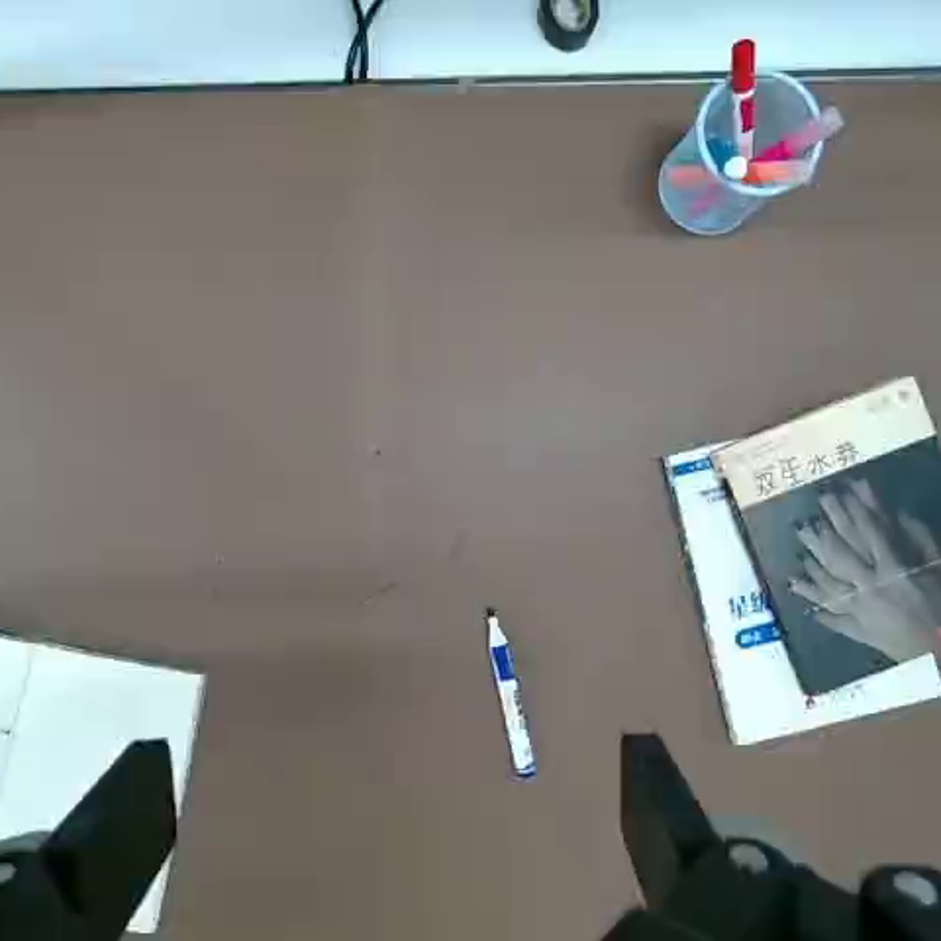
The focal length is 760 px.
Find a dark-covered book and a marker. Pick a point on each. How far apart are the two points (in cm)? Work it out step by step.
Dark-covered book: at (859, 538), depth: about 58.7 cm
Marker: at (496, 645), depth: about 60.2 cm
Difference in the image plane: about 29.5 cm
Depth difference = 60.2 - 58.7 = 1.5 cm
Total distance = sqrt(difference in the image plane^2 + depth difference^2) = sqrt(29.5^2 + 1.5^2) = 29.5 cm
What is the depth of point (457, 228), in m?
0.621
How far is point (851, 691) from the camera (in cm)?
60.1
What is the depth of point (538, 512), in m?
0.615
